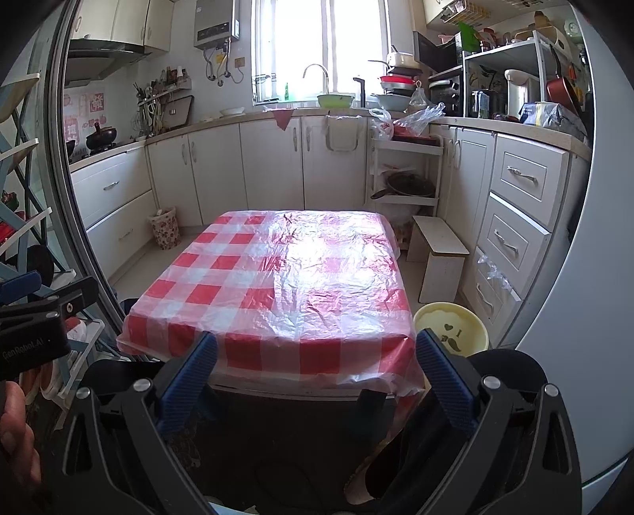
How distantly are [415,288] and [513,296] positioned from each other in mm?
525

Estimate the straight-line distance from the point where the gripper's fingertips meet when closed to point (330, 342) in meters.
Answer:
0.20

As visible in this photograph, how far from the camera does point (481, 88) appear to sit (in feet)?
2.80

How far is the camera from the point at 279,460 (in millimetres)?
482

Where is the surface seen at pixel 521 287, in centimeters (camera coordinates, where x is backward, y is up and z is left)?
(-52.5, -6.3, -59.9)

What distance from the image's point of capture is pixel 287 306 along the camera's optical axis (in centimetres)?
38.4

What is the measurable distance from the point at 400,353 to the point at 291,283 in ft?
0.74

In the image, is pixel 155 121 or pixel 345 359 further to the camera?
pixel 155 121

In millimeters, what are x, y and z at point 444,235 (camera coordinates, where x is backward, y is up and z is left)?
(-968, 134, -562)

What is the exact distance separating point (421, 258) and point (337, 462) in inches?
41.79

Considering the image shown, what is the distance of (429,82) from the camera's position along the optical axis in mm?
1262

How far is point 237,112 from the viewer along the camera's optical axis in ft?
4.71

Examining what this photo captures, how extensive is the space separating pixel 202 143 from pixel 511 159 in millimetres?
1574

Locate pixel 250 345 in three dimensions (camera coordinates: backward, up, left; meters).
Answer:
(-0.321, -0.112, 0.094)

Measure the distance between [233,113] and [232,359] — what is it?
1.70 m

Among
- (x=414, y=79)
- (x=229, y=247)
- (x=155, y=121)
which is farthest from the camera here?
(x=155, y=121)

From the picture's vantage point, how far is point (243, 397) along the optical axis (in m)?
0.64

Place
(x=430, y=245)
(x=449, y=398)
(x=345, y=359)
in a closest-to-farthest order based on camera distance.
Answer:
(x=449, y=398)
(x=345, y=359)
(x=430, y=245)

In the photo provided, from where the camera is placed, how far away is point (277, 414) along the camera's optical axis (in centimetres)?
60.1

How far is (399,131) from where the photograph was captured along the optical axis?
3.420 feet

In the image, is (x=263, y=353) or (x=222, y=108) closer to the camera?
(x=263, y=353)

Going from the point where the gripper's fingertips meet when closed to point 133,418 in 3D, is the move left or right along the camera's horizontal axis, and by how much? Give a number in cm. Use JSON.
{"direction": "left", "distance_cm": 5.7}

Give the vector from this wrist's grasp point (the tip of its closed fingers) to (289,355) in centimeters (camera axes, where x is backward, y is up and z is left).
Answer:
(-18.7, -8.6, 3.9)

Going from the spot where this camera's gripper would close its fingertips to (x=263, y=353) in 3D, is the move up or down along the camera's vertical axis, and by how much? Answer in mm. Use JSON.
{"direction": "down", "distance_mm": 87}

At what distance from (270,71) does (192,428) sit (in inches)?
87.20

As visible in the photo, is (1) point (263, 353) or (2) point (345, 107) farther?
(2) point (345, 107)

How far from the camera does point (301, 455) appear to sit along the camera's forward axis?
0.50m
